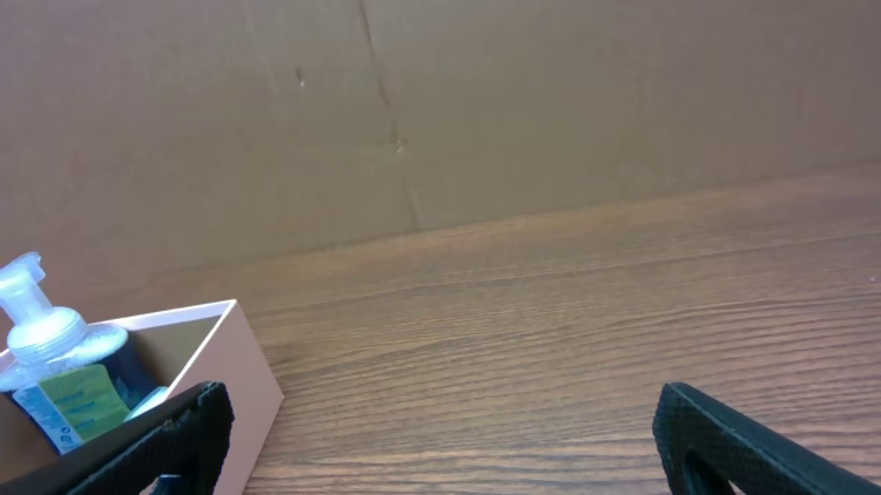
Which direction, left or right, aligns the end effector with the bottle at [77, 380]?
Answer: left
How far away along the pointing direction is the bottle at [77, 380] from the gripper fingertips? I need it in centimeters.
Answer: 17.5 cm
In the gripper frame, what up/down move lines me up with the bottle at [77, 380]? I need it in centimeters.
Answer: 14.9 cm down
